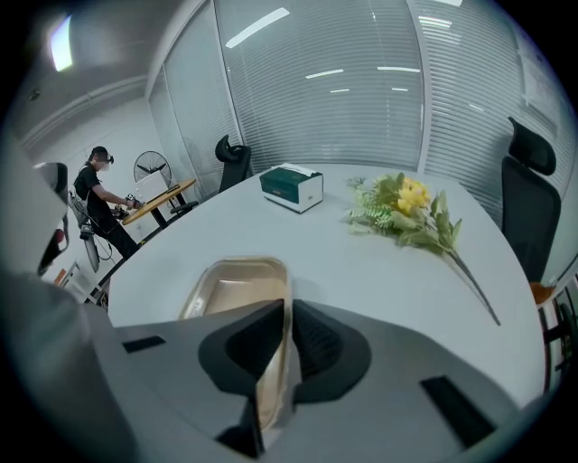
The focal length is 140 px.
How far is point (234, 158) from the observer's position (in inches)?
28.36

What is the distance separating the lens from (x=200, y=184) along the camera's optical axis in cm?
159.7

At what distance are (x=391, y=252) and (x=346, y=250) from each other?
0.239ft

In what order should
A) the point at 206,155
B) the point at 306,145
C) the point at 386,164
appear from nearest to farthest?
the point at 386,164 → the point at 306,145 → the point at 206,155

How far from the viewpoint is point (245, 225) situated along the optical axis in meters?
0.313

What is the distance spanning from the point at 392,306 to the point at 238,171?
2.971 feet

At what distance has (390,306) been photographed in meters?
0.127

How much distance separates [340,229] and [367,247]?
63 mm

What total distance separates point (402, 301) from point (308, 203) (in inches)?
10.10

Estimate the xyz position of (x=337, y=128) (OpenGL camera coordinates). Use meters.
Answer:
(0.224, 0.505, -0.551)

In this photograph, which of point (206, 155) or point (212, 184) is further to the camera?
point (212, 184)

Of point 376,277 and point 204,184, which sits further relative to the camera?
point 204,184

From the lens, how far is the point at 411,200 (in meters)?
0.161

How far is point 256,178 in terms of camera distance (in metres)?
0.649

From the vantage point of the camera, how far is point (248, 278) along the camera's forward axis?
0.553 feet

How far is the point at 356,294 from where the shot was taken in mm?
149

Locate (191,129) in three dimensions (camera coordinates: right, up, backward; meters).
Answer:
(-1.051, 1.079, -1.033)

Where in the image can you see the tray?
[230,288]
